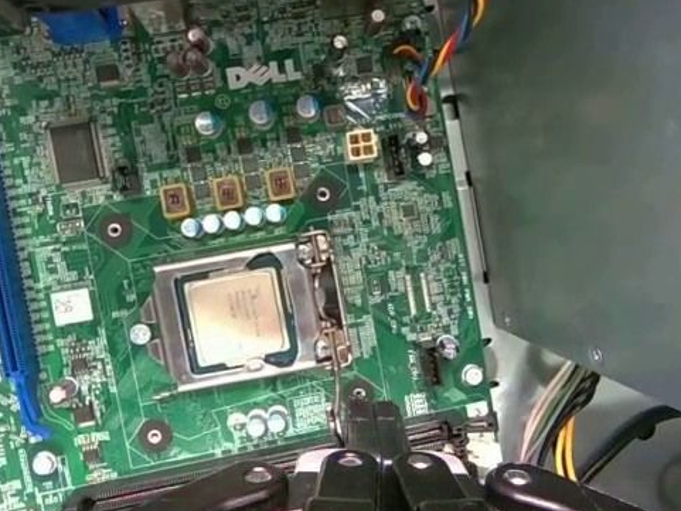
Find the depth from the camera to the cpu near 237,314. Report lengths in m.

0.199 metres

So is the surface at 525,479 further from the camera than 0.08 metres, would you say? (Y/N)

Y

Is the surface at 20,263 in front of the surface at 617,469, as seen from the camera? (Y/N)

Y

